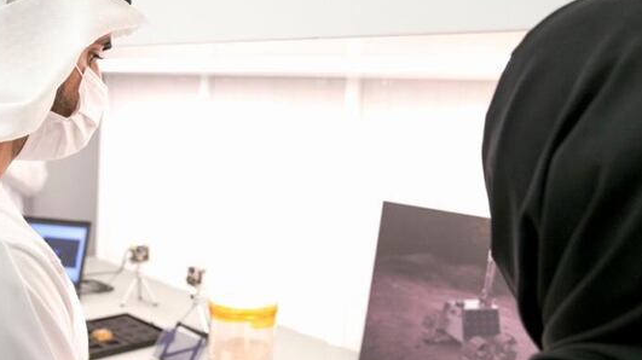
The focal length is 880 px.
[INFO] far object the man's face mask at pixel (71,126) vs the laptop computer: laptop computer
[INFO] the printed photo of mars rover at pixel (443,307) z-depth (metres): 1.6
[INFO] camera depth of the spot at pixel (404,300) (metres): 1.6
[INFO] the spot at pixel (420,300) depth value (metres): 1.6
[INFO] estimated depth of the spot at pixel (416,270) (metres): 1.6
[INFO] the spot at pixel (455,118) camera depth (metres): 1.6
